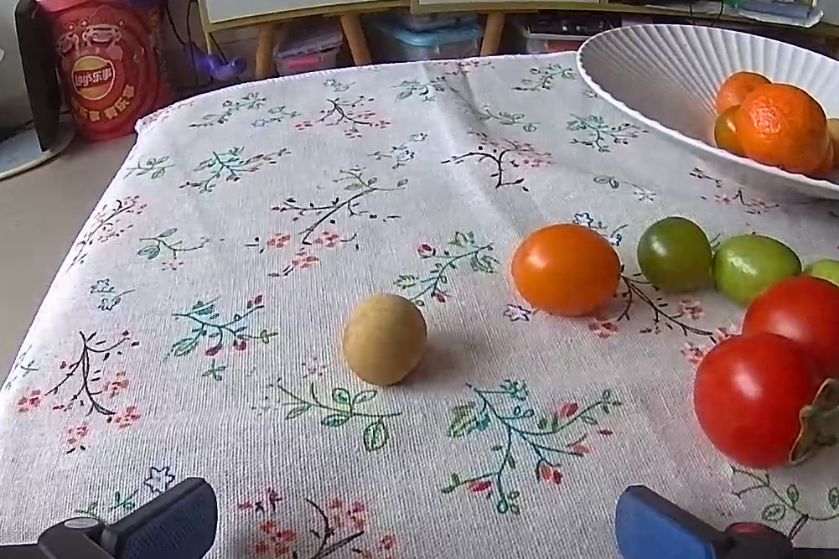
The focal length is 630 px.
Prompt: Which vertical direction in the image is the red bucket at (106, 44) from the orange tomato at (567, 271)? Answer up or down.
Response: up

Prompt: From the camera's view, does the white ribbed plate at (665, 75) sit to the right or to the left of the tan round fruit at (385, 328)?
Response: right

Prompt: Does moving the tan round fruit at (385, 328) to where the red bucket at (106, 44) is mean moving it farther from the camera or closer to the camera?
Response: farther

Prompt: Tell me if the white ribbed plate at (665, 75) is up or down from the tan round fruit at (385, 328) in this photo.
Response: up

Prompt: With the tan round fruit at (385, 328) as the goal, is the required motion of the red bucket at (106, 44) to the left or to the right in the image?
Response: right

Prompt: To get the red tomato at (805, 309) over to the red bucket at (106, 44), would it have to go right or left in the image?
Response: left

